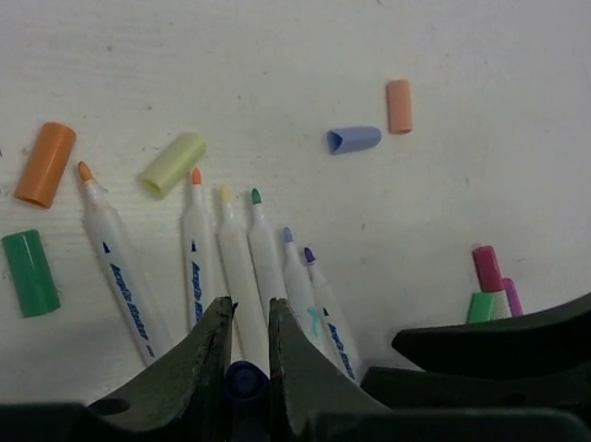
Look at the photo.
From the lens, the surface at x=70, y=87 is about 7.3 inches away.
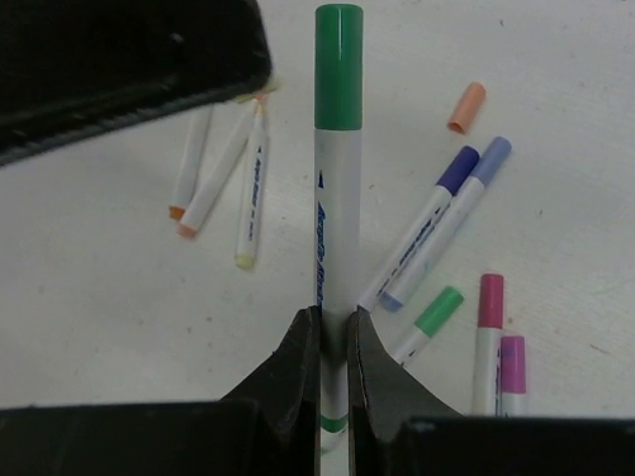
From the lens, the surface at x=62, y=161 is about 15.2 inches away.
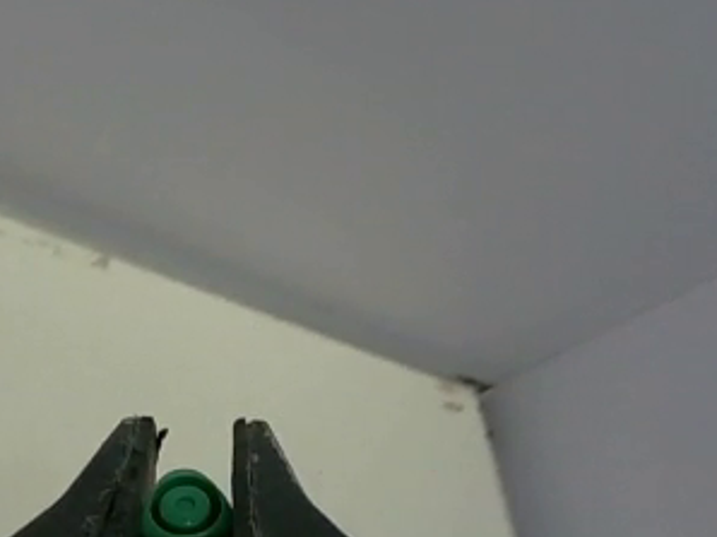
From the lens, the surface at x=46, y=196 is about 23.6 inches away.
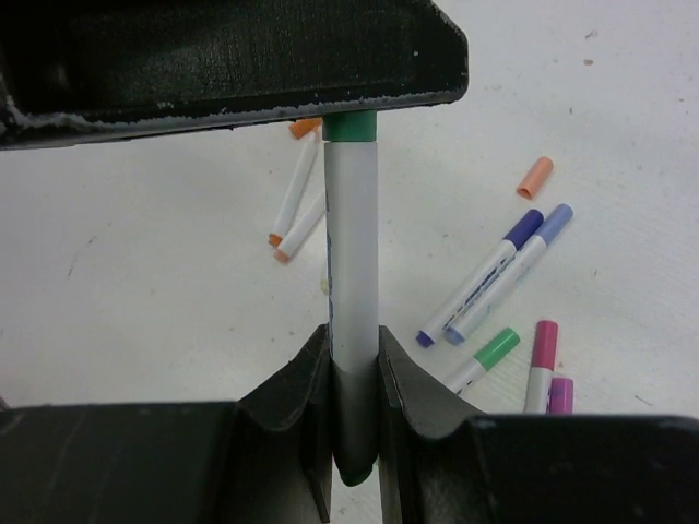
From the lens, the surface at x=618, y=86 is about 12.7 inches away.
